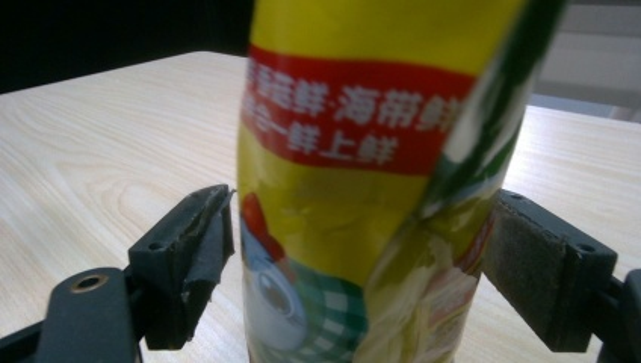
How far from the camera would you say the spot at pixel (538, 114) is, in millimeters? 312 mm.
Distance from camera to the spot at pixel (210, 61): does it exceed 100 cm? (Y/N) N.
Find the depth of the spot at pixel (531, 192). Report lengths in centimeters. 21.4 cm.
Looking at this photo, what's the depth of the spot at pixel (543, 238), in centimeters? 6.9 cm.
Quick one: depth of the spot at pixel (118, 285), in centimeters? 5.9 cm.
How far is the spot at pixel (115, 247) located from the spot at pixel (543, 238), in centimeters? 20.7 cm.
